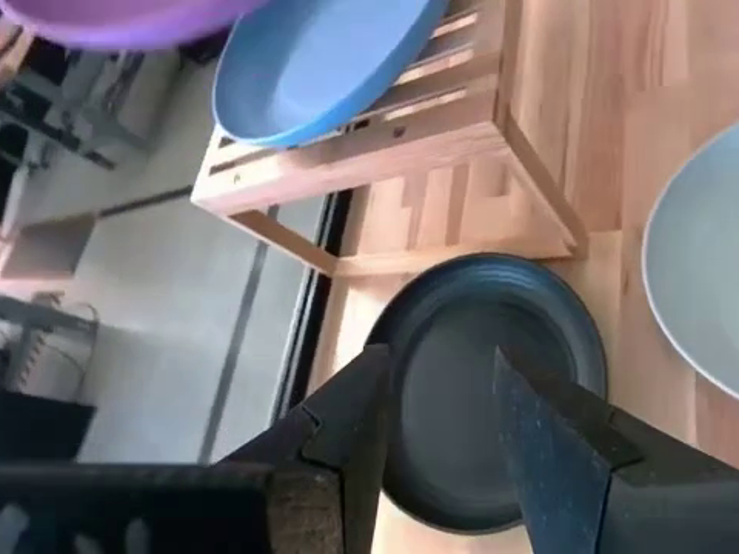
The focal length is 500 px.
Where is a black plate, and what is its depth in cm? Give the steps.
Location: (487, 300)
Edge pixels: (393, 501), (550, 271)
Span in the image = √((550 - 393)² + (501 - 271)²) = 278 px
Physical span ≈ 19.6 cm
Distance from the camera = focal length × physical span / span in the image = 500 × 19.6 / 278 = 35.3 cm
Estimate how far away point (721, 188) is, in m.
0.32
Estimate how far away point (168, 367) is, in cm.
217.8
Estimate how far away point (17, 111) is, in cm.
303.0
